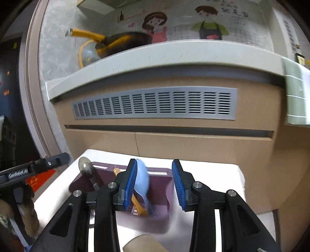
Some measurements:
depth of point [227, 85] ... 22 cm
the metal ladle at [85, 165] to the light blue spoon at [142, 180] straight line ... 12 cm
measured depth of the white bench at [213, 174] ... 28 cm
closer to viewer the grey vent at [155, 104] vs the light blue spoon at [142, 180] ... The light blue spoon
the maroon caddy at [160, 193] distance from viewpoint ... 19 cm
